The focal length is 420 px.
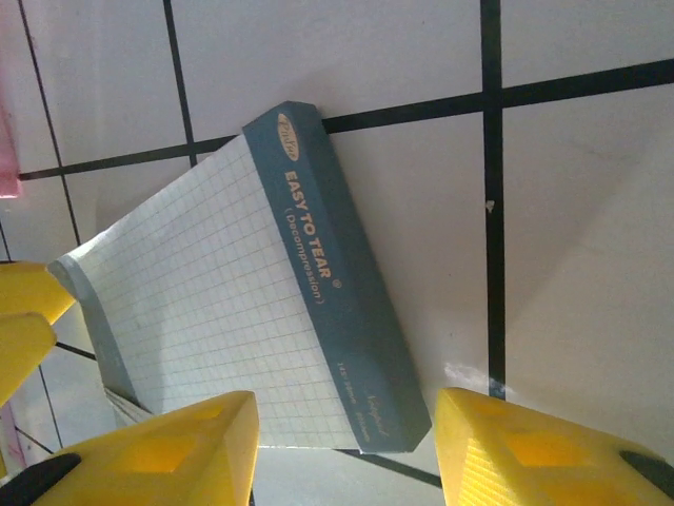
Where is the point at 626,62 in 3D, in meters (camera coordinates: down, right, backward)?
(-0.034, 0.051, -0.073)

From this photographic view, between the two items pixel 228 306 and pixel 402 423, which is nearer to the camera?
pixel 402 423

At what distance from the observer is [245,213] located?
11.6 centimetres

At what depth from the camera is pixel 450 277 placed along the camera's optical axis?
0.10 metres

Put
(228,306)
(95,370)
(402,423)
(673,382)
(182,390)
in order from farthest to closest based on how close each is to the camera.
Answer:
(95,370) → (182,390) → (228,306) → (402,423) → (673,382)

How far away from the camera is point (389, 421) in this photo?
4.15 inches

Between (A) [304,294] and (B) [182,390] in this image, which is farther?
(B) [182,390]

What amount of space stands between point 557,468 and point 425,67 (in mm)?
81

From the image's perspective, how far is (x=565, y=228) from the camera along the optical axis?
0.277 feet

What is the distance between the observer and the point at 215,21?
12.3cm

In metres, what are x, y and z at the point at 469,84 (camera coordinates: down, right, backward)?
(-0.037, 0.028, -0.088)

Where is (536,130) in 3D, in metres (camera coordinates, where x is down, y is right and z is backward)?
(-0.026, 0.040, -0.083)

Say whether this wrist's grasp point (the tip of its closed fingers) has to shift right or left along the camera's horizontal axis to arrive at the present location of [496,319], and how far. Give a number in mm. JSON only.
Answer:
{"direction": "right", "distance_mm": 35}

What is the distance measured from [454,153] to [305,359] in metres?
0.07

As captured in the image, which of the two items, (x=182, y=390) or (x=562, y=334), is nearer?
(x=562, y=334)

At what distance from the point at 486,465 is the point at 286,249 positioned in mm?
69

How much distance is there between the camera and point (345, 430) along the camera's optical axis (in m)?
0.11

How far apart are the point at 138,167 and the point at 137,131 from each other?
0.01m

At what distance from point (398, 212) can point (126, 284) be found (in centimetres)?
11.6

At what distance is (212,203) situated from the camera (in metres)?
0.12

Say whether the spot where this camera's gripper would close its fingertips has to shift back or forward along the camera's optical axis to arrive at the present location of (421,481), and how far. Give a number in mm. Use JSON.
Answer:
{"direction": "forward", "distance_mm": 28}

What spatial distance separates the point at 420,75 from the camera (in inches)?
3.67

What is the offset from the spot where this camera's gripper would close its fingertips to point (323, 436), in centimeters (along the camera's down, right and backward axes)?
(1.6, -0.6, -2.4)

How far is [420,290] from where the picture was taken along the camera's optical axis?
106mm

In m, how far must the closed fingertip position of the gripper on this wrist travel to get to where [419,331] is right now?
0.03

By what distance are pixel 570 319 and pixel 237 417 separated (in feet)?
0.23

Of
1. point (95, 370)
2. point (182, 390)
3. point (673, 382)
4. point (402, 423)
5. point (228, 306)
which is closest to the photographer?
point (673, 382)
